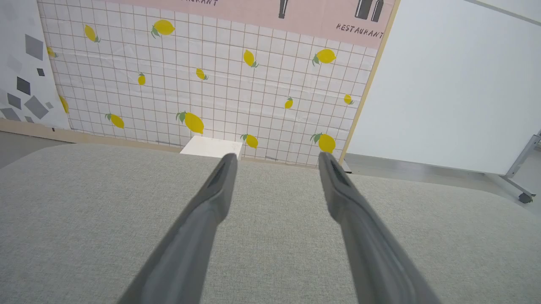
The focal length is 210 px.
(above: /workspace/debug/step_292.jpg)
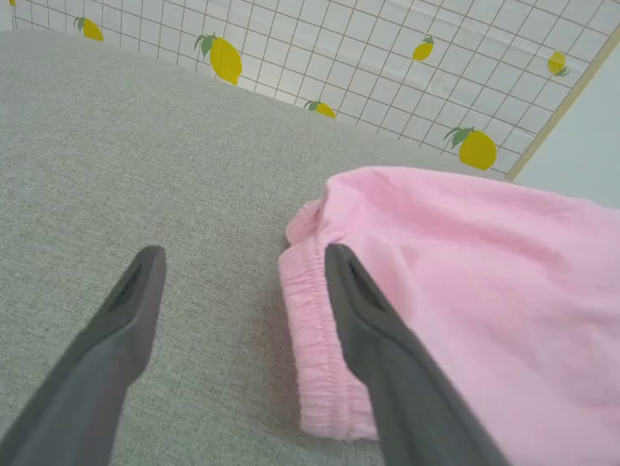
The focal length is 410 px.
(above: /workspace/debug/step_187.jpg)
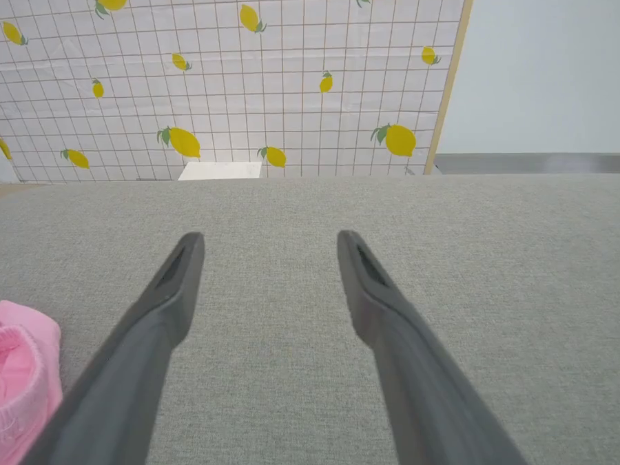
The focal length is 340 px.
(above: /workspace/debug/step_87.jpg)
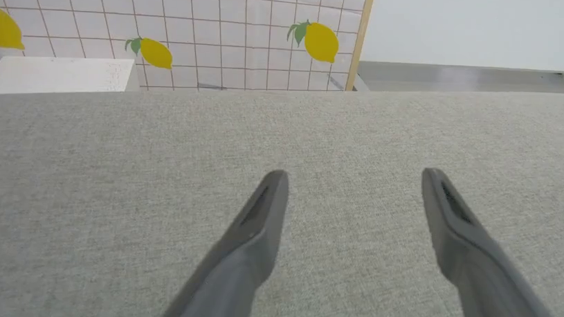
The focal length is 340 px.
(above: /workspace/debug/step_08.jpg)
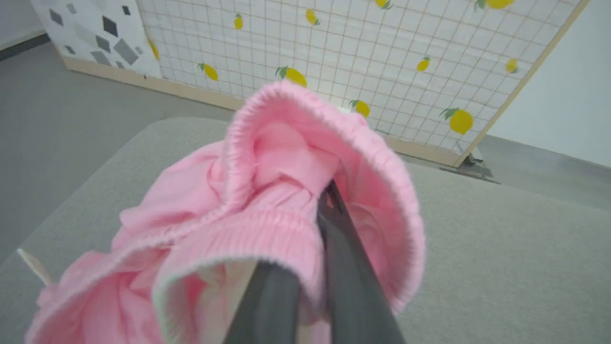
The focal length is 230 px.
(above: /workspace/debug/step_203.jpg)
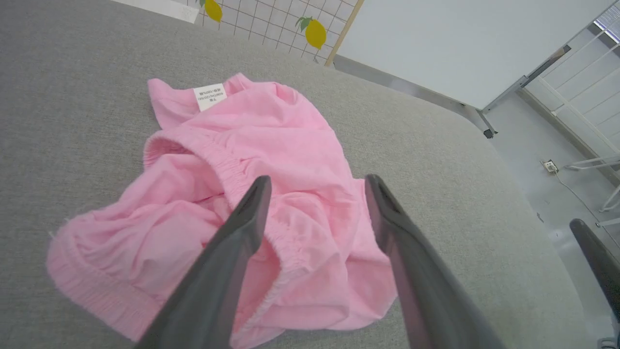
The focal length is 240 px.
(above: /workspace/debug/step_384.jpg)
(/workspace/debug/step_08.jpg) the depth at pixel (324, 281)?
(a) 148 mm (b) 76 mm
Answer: a
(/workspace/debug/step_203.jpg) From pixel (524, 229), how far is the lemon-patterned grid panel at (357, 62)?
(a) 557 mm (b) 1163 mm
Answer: a
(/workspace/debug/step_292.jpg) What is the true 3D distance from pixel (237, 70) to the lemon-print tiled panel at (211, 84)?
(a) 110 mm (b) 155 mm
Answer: a
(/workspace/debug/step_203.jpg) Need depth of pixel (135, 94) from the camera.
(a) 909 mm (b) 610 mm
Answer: a
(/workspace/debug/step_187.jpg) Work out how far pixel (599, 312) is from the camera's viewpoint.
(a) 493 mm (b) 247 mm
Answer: b
